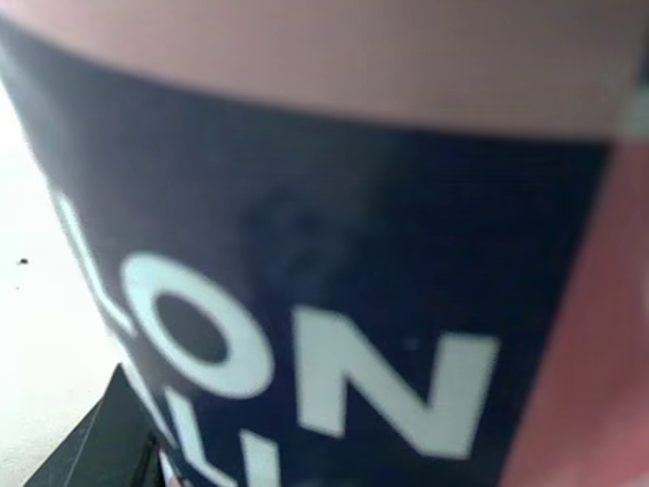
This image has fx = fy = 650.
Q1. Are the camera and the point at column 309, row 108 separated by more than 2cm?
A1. yes

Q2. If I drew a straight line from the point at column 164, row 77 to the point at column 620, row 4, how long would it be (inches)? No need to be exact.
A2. 1in

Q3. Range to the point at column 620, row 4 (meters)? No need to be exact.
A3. 0.04m

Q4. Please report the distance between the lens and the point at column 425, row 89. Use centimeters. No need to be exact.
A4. 4cm

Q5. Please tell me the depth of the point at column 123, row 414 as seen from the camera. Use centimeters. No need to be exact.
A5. 7cm

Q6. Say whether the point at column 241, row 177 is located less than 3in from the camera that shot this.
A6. yes

